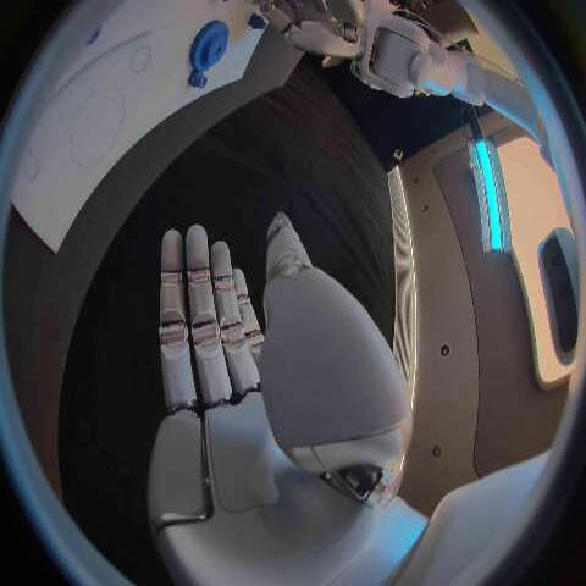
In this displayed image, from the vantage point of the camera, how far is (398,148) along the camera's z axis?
1963mm

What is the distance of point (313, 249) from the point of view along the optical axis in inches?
26.41
